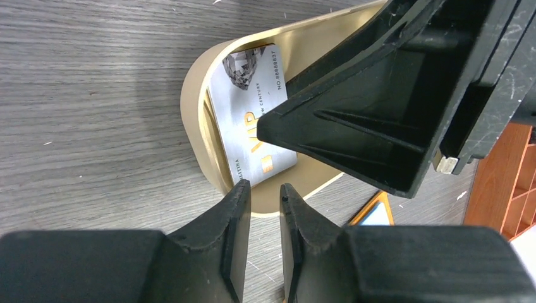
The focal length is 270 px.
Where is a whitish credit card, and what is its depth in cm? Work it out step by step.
Pixel: (246, 86)
Endpoints: (239, 51), (268, 177)
Span in pixels = √((268 - 239)² + (177 - 51)²) = 129 px
Physical span ≈ 8.5 cm
Depth = focal length · physical span / span in pixels = 270 · 8.5 / 129 = 17.8 cm
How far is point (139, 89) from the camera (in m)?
0.147
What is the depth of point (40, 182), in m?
0.134
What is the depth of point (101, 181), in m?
0.148
